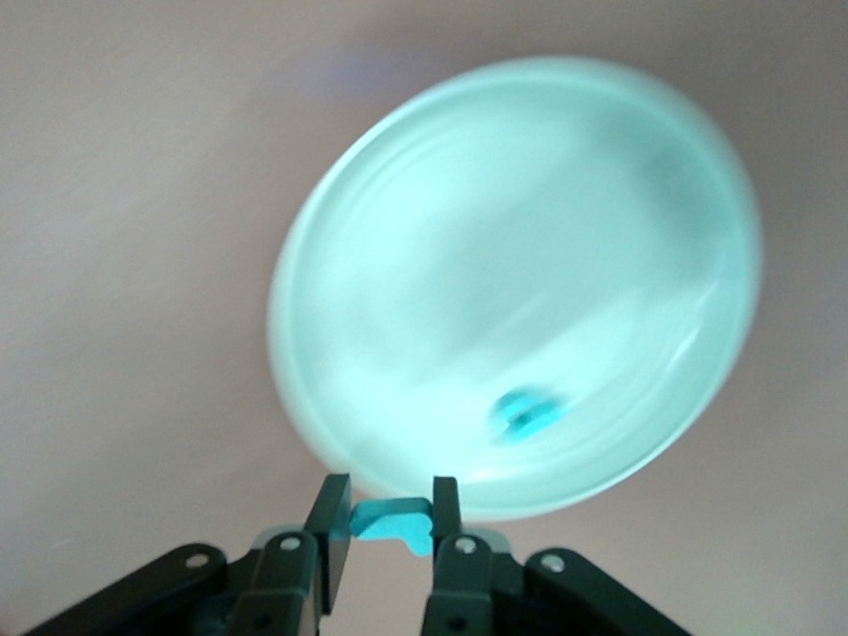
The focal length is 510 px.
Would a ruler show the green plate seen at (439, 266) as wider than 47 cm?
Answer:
Nope
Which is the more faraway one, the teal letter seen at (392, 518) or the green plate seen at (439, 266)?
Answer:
green plate
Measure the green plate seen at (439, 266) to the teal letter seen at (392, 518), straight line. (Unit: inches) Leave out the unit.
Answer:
4.2
